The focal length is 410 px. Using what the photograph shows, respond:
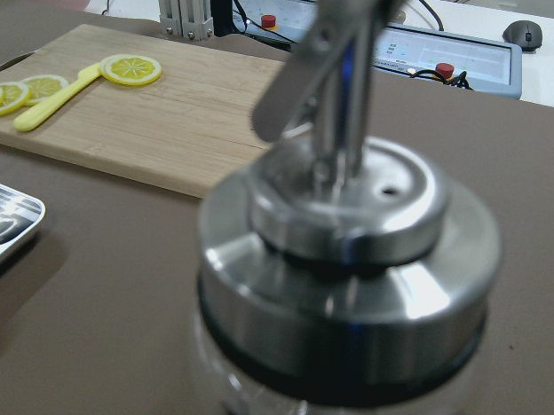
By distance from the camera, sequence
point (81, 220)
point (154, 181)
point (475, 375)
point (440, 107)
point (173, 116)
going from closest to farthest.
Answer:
point (475, 375), point (81, 220), point (154, 181), point (173, 116), point (440, 107)

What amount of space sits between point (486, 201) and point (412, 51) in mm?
485

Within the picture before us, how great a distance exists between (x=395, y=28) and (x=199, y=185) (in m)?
0.668

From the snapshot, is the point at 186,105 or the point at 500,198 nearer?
the point at 500,198

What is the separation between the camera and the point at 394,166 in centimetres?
17.8

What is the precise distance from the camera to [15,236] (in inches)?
11.00

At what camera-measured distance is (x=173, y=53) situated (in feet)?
1.632

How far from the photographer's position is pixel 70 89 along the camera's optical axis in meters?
0.416

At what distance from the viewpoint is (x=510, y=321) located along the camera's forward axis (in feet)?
0.893

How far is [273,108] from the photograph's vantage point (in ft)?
0.470

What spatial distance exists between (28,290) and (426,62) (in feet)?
2.251

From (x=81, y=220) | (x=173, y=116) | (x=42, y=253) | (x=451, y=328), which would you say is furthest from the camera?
(x=173, y=116)

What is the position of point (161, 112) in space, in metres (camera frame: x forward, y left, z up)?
(0.406, 0.115, 0.094)

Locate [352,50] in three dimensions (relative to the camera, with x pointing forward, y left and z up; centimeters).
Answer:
(13.4, -2.5, 5.2)

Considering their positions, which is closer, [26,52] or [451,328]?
[451,328]

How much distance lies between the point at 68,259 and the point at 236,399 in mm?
165

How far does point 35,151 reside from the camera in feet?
1.223

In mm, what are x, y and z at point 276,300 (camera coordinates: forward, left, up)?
(148, 0, -33)

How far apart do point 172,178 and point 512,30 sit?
859 millimetres

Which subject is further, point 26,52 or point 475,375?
point 26,52

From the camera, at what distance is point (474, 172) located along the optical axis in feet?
1.258

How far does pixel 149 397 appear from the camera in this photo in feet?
0.749

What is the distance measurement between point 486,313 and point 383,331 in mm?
161
